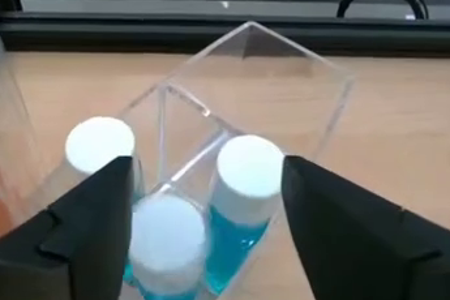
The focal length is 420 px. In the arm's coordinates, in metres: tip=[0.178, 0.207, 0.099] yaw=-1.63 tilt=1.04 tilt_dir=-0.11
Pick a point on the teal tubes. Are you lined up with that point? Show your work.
Teal tubes: at (248, 200)
Going straight down, the gripper lands at: (194, 209)
Error right in the picture ≈ 0.017 m
Error up in the picture ≈ 0.003 m
Picture right, in the arm's axes = (cos(yaw), sin(yaw)) = (cos(-1.63), sin(-1.63)) = (-0.059, -0.998)
Picture up, in the arm's axes = (-sin(yaw), cos(yaw)) = (0.998, -0.059)
Move = error right · picture right + error up · picture up = 0.017 · (-0.059, -0.998) + 0.003 · (0.998, -0.059) = (0.002, -0.017) m
New position = tip + move = (0.178, 0.207) + (0.002, -0.017) = (0.180, 0.190) m
Distance to move = √(0.002² + (-0.017)²) = 0.017 m
Lined up (within 0.02 m)? 0.017 < 0.02, so yes
